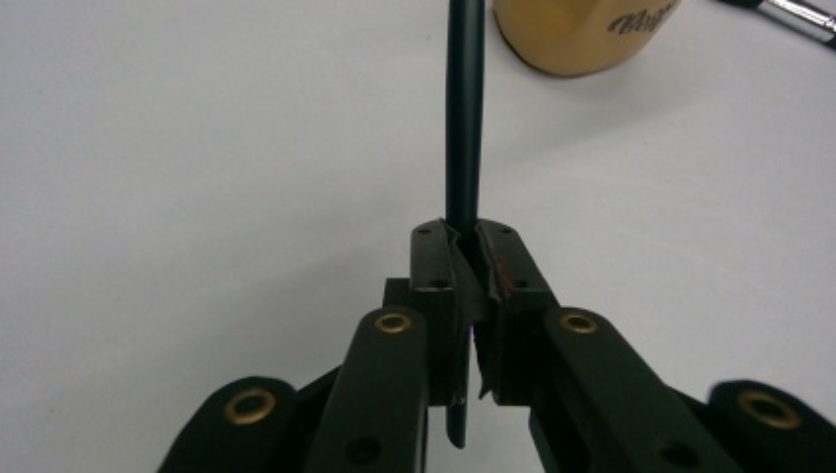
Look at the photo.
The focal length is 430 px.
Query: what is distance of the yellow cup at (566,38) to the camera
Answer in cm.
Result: Looks like 18.4 cm.
